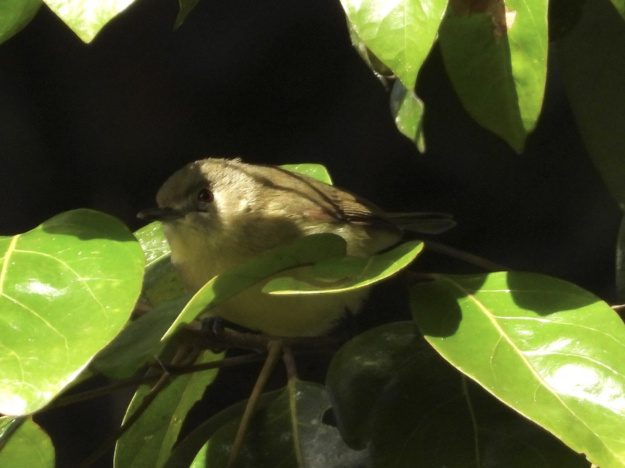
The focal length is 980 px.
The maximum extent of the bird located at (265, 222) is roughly 0.111m.
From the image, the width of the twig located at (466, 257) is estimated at 0.003m.
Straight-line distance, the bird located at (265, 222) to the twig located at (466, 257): 0.075m.
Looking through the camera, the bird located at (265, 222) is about 0.337m away.
